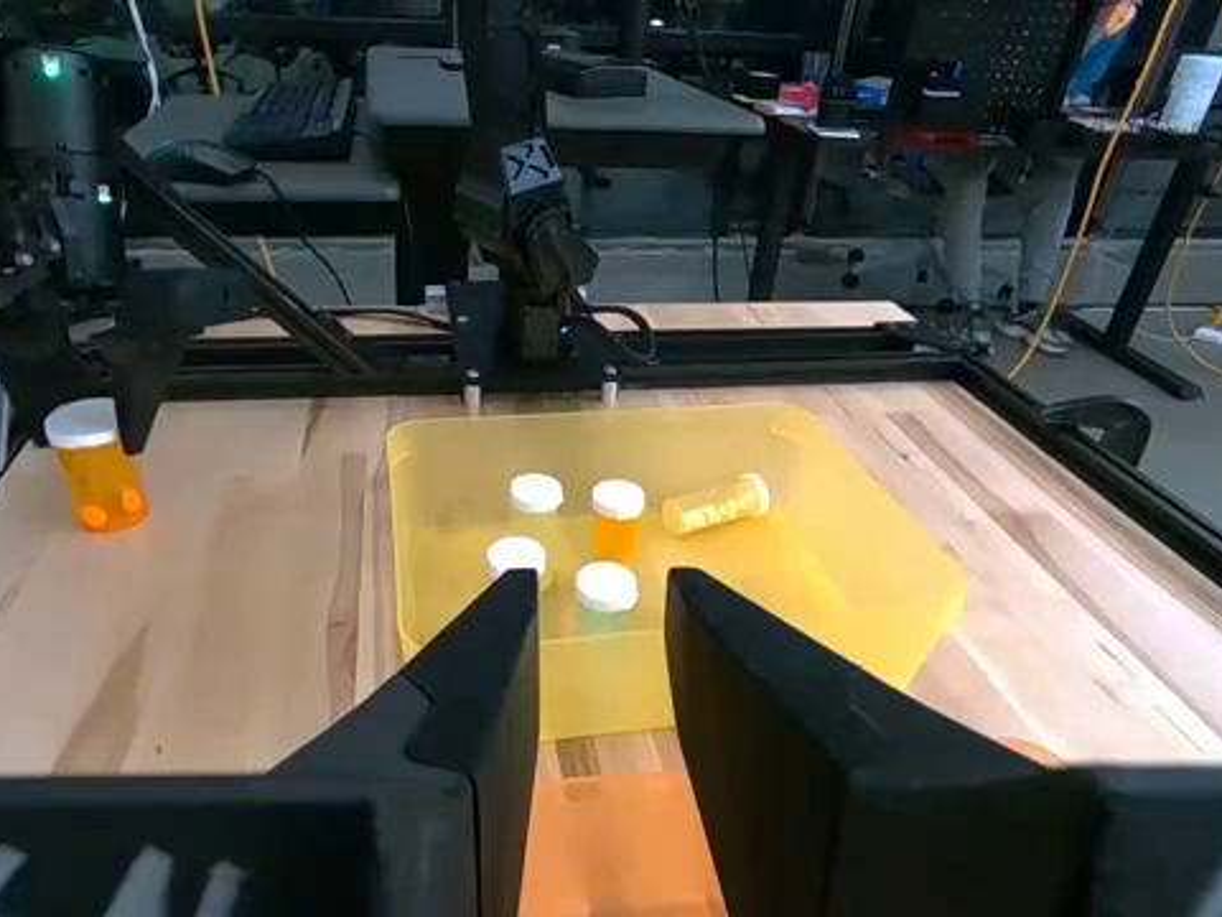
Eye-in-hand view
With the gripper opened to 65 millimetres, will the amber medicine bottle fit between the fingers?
yes

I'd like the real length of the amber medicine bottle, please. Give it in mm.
73

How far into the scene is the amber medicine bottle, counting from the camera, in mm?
453

